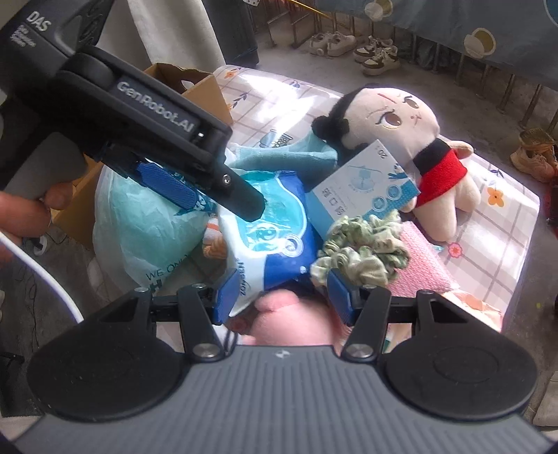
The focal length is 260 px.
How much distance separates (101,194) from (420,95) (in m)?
1.31

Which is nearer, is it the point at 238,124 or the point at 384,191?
the point at 384,191

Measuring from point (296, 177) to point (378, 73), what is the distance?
1.23 m

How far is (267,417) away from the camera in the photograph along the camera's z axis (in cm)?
3.7

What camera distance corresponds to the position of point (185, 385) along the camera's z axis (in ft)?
0.14

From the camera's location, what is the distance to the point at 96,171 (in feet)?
1.09

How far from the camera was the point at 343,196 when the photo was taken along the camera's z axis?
0.27 metres

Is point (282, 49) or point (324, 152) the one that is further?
point (282, 49)

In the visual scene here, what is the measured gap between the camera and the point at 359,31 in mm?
1348

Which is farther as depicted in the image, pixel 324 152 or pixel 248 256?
pixel 324 152

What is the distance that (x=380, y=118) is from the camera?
0.921 ft

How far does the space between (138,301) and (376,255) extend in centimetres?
17.2

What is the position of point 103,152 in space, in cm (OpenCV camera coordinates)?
(-9.0, -3.2, 10.7)

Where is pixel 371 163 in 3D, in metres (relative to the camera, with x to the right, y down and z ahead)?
(0.093, -0.054, 0.263)

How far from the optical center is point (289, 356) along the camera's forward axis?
5.6cm

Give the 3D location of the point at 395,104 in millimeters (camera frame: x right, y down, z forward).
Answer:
(139, -137, 284)

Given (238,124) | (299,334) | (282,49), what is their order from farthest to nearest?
(282,49)
(238,124)
(299,334)

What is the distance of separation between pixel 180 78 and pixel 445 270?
0.62 metres

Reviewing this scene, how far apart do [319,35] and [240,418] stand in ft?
5.87

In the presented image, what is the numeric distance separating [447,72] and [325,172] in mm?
1407

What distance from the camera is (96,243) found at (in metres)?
0.28

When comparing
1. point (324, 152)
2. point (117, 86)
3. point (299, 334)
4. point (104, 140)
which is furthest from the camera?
point (324, 152)

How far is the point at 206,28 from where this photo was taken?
88.8cm
